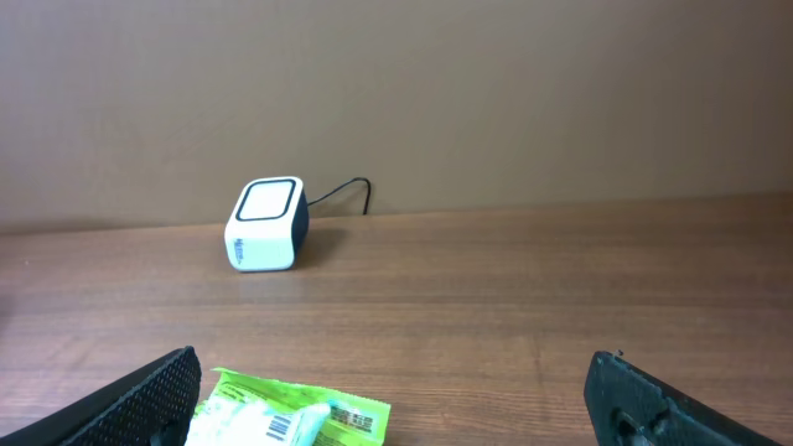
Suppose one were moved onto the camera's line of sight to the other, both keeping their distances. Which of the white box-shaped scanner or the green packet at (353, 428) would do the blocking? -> The green packet
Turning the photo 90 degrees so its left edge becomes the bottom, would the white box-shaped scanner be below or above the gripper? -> Below
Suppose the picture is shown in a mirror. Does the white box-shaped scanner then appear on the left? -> No
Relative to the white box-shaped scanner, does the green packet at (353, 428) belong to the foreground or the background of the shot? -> The foreground
